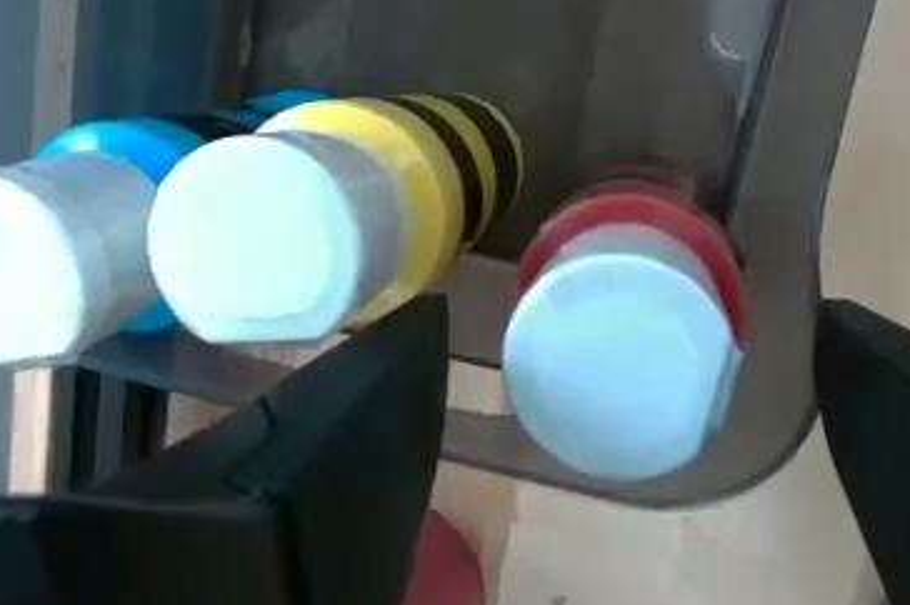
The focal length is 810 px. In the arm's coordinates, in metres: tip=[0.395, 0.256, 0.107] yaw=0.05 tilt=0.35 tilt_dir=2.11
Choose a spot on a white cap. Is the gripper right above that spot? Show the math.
White cap: pixel (21, 273)
Going straight down, the gripper lands at: (637, 350)
Gap right in the picture ≈ -0.081 m
Gap up in the picture ≈ 0.011 m
Picture right, in the arm's axes = (cos(yaw), sin(yaw)) = (cos(0.05), sin(0.05)) = (0.999, 0.050)
Picture up, in the arm's axes = (-sin(yaw), cos(yaw)) = (-0.050, 0.999)
Move = gap right × picture right + gap up × picture up = -0.081 × (0.999, 0.050) + 0.011 × (-0.050, 0.999) = (-0.081, 0.007) m
Target = tip + move = (0.395, 0.256) + (-0.081, 0.007) = (0.314, 0.263) m
Distance to move = √((-0.081)² + 0.007²) = 0.081 m
Lined up (within 0.02 m)? 0.081 ≥ 0.02, so no
